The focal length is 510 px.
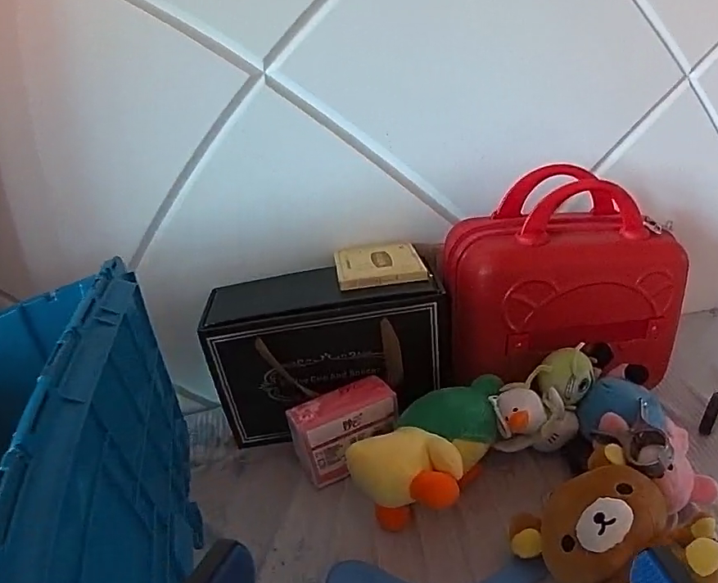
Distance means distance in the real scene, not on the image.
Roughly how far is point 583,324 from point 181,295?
0.504 metres

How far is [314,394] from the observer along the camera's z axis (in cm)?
58.2

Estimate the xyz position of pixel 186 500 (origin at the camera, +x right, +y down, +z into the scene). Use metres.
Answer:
(-0.157, 0.172, 0.393)

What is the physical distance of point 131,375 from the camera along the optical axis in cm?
35.4

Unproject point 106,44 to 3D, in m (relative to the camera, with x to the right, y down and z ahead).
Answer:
(-0.304, -0.307, 0.491)

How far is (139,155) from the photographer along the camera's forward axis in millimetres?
558

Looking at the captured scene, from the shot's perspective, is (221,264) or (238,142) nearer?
(238,142)

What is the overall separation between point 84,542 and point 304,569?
0.296 m

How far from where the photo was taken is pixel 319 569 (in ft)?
1.446

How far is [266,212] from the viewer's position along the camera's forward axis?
24.39 inches

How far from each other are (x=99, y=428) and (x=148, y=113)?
409 millimetres

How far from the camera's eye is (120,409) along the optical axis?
31.5 centimetres

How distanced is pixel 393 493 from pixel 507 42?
54.5 cm

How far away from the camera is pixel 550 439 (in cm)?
50.4

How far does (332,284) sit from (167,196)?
9.35 inches

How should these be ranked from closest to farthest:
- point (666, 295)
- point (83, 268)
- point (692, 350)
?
point (666, 295) → point (83, 268) → point (692, 350)

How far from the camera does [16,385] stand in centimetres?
43.3

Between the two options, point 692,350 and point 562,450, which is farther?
point 692,350

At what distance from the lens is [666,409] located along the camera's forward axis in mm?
578

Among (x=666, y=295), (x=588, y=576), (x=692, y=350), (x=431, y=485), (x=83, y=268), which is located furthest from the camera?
(x=692, y=350)

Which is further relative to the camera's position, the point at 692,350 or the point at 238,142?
the point at 692,350

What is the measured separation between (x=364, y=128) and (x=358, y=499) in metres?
0.435

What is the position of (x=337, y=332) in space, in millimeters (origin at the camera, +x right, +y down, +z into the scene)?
(-23, 44, 554)
